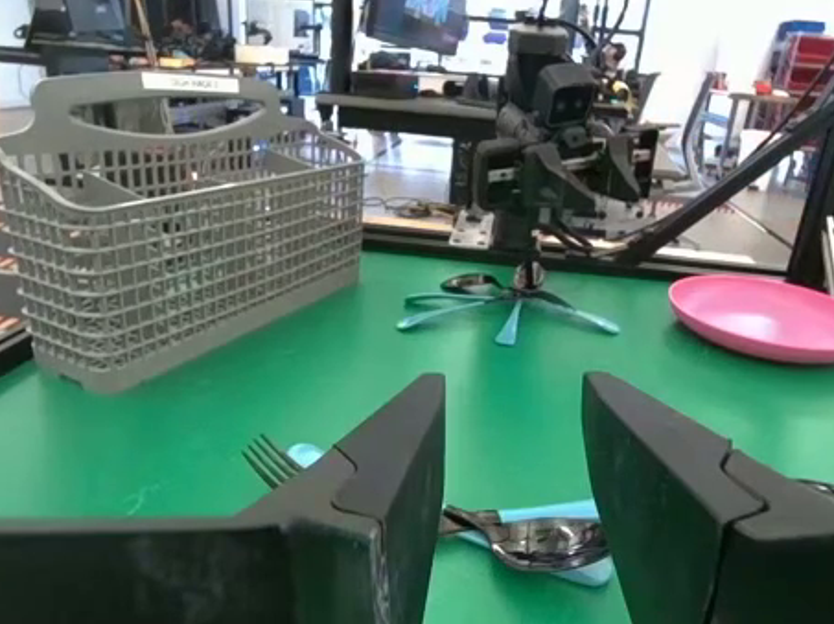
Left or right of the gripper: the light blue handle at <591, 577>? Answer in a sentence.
In the photo, the light blue handle at <591, 577> is found to the right of the gripper.
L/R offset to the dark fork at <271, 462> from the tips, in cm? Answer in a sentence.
The side-to-side move that centers the gripper on the dark fork at <271, 462> is 12.8cm left.
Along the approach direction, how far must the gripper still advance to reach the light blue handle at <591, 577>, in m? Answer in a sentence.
The along-axis distance from the fingertips to the light blue handle at <591, 577> works out to 0.134m.
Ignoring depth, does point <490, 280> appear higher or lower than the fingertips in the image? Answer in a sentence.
Point <490, 280> is higher in the image.
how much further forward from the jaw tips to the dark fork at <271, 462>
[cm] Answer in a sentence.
The along-axis distance from the fingertips to the dark fork at <271, 462> works out to 20.6cm.
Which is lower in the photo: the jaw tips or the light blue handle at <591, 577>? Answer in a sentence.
In the photo, the light blue handle at <591, 577> appears lower than the jaw tips.
